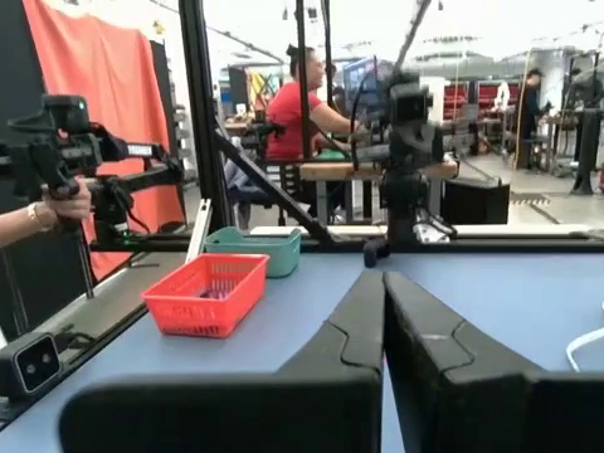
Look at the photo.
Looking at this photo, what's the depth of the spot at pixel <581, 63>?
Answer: About 383.3 cm from the camera.
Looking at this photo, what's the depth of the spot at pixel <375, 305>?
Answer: About 8.1 cm from the camera.
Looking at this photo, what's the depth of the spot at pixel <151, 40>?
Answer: About 321.0 cm from the camera.
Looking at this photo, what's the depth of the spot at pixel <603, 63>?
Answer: About 380.4 cm from the camera.
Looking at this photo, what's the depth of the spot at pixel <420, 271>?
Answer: About 64.5 cm from the camera.
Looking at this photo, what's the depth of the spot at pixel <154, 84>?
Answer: About 323.9 cm from the camera.
